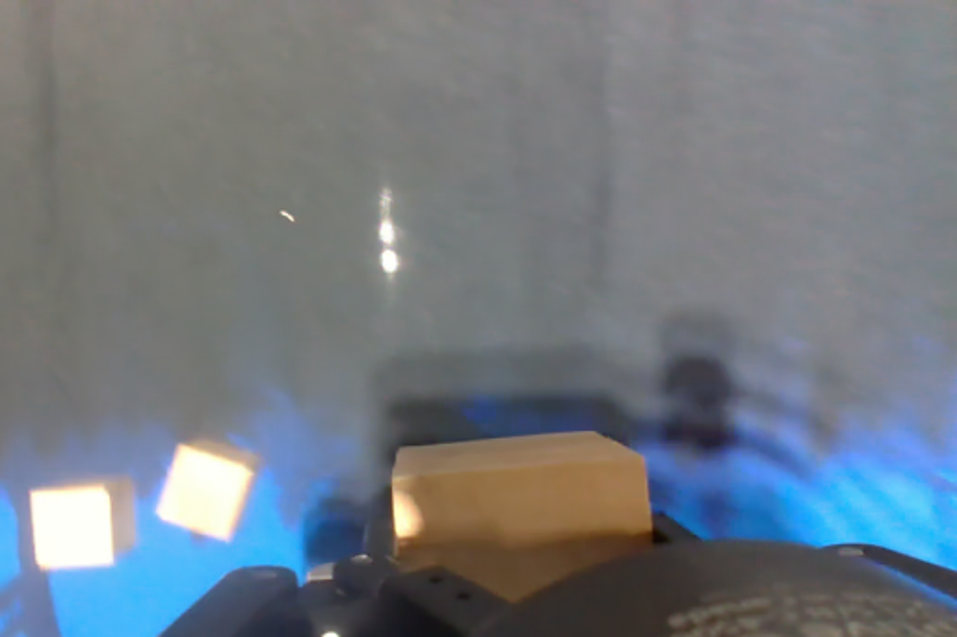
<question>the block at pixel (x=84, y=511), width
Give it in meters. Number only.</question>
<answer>0.039</answer>
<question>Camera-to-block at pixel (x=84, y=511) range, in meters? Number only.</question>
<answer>0.332</answer>
